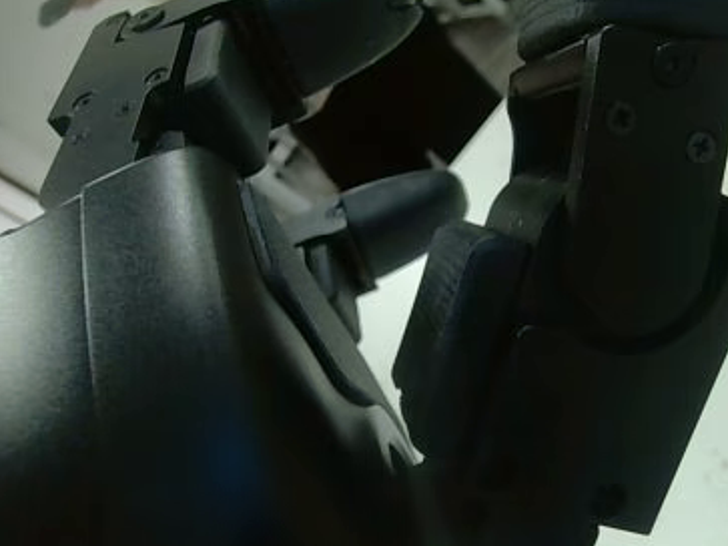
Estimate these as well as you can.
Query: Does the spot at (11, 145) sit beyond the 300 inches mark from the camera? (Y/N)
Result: N
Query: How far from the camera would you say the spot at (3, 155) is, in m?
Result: Approximately 4.241 meters.
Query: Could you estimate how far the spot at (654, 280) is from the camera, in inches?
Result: Its depth is about 2.8 inches.
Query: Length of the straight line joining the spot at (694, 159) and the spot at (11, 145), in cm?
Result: I'd say 482.7 centimeters.
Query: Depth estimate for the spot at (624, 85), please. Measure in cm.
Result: Roughly 6.9 centimeters from the viewpoint.
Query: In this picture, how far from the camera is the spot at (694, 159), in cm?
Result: That's 6.8 centimeters.
